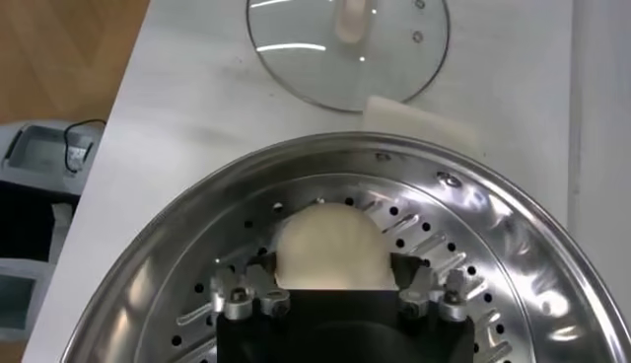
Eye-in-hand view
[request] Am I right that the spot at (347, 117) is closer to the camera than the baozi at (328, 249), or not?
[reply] nope
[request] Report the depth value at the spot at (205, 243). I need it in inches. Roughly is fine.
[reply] The spot at (205, 243) appears at a camera distance of 9 in.
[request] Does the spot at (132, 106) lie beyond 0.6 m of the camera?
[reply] nope
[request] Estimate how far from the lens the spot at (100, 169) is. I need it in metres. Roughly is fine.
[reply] In camera coordinates, the spot at (100, 169) has a depth of 0.38 m.
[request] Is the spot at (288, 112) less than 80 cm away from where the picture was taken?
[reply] yep
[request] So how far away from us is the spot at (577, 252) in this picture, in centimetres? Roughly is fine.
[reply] The range from the camera to the spot at (577, 252) is 18 cm.
